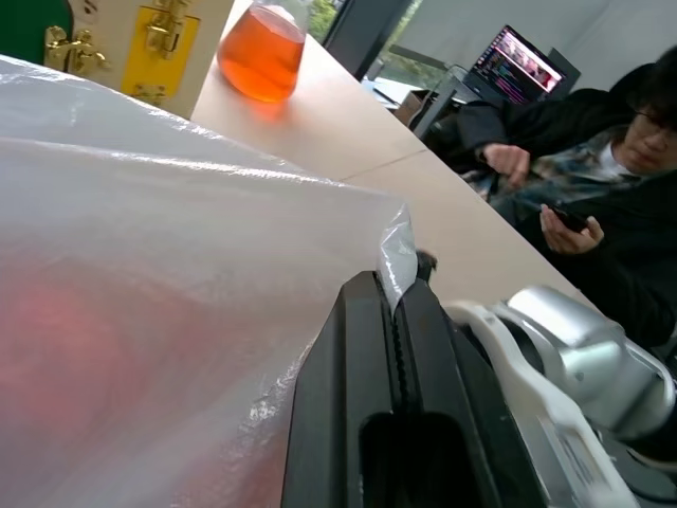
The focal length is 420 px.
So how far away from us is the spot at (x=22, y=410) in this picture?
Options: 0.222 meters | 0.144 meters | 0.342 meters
0.144 meters
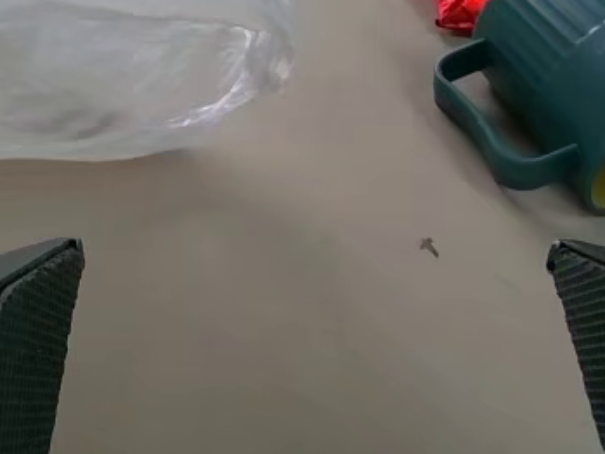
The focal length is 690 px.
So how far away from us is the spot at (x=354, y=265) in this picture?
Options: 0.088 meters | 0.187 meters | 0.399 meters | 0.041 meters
0.187 meters
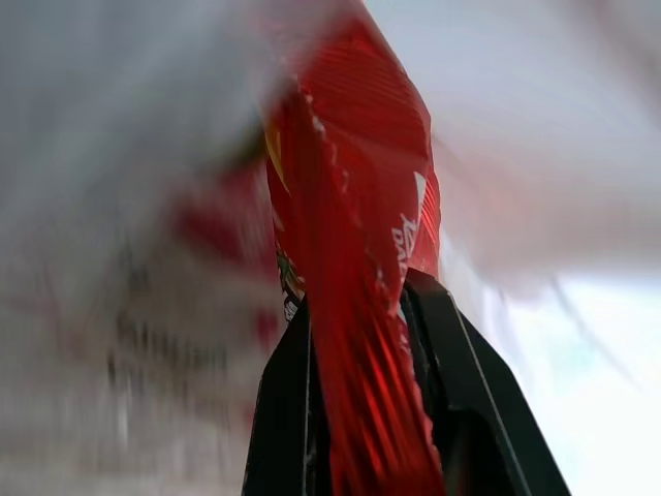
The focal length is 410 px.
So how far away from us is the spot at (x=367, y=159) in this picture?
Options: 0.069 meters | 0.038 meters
0.069 meters
